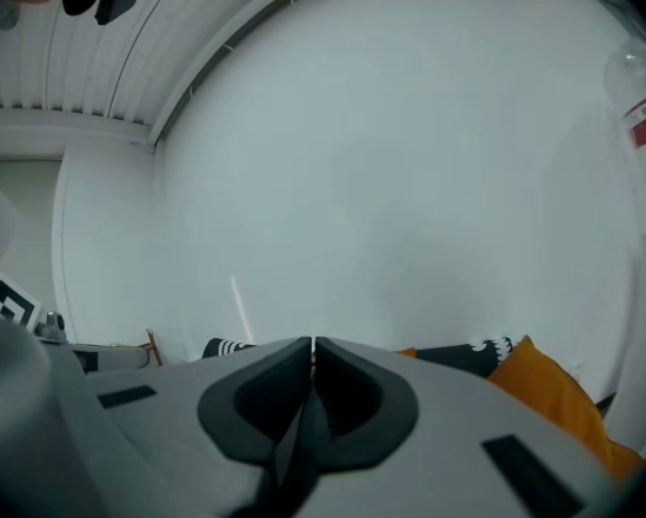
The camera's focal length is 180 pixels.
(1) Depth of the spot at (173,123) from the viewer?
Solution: 1.237m
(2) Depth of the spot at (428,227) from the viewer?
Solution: 0.483m
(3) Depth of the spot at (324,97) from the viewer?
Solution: 0.565m
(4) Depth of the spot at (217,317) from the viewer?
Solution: 1.037m
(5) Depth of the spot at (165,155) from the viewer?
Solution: 1.308m
